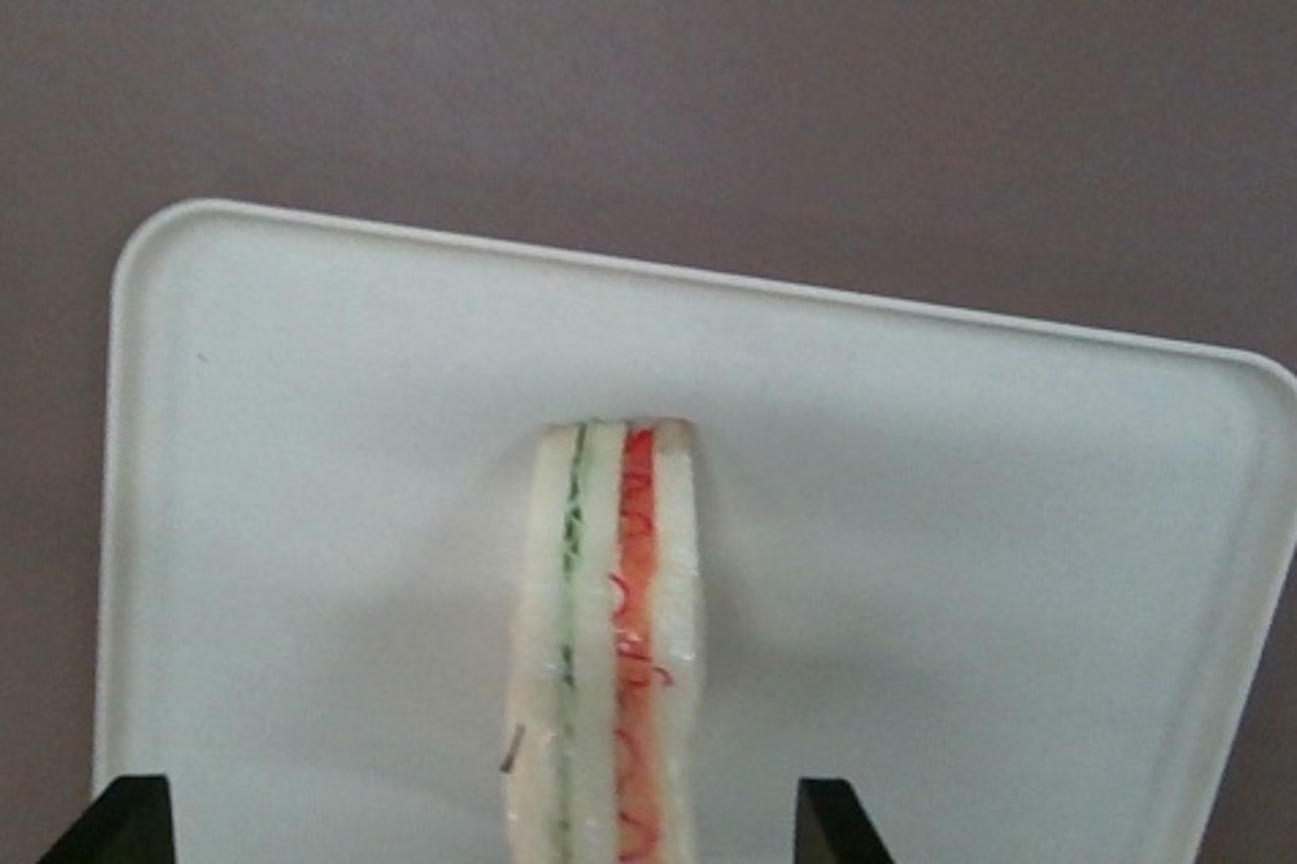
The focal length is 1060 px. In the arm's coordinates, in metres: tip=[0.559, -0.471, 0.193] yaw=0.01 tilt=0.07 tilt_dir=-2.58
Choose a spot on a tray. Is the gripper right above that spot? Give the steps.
Tray: pixel (292, 467)
Going straight down, the gripper lands at: (557, 524)
Offset right in the picture ~ -0.090 m
Offset up in the picture ~ 0.010 m
Picture right, in the arm's axes = (cos(yaw), sin(yaw)) = (cos(0.01), sin(0.01)) = (1.000, 0.010)
Picture up, in the arm's axes = (-sin(yaw), cos(yaw)) = (-0.010, 1.000)
Move = offset right * picture right + offset up * picture up = -0.090 * (1.000, 0.010) + 0.010 * (-0.010, 1.000) = (-0.090, 0.009) m
New position = tip + move = (0.559, -0.471) + (-0.090, 0.009) = (0.469, -0.462) m
Distance to move = sqrt((-0.090)**2 + 0.009**2) = 0.090 m
Lined up (within 0.02 m)? 0.090 >= 0.02, so no
